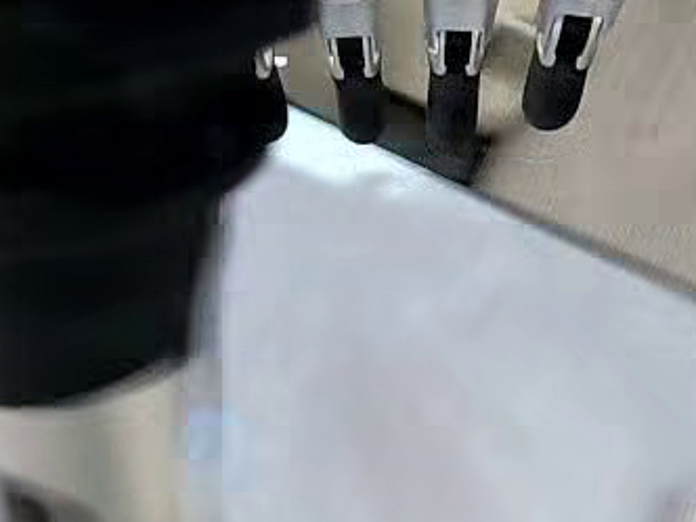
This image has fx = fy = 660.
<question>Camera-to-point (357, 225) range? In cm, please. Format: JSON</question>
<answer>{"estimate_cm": 43.6}</answer>
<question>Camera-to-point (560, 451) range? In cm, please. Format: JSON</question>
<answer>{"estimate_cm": 40.0}</answer>
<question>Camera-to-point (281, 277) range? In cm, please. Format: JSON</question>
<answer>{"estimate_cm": 43.5}</answer>
